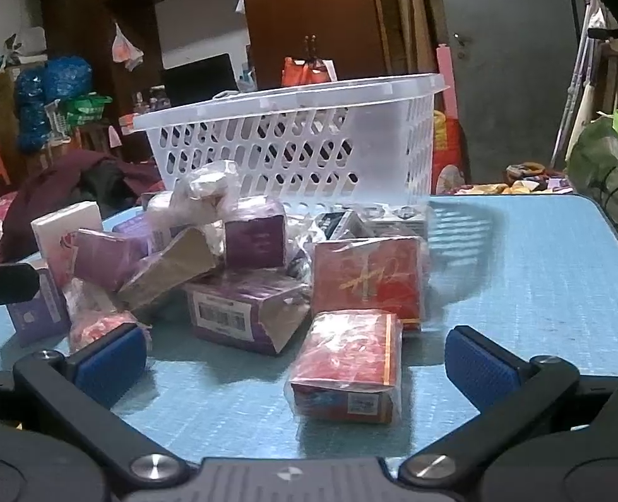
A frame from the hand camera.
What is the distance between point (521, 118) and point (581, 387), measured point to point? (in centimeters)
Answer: 267.0 cm
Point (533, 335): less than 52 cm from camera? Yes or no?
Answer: yes
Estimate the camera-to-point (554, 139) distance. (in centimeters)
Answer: 233.3 cm
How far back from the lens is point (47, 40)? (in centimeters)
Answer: 310.2 cm
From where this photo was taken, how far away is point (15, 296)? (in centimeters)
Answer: 19.7 cm
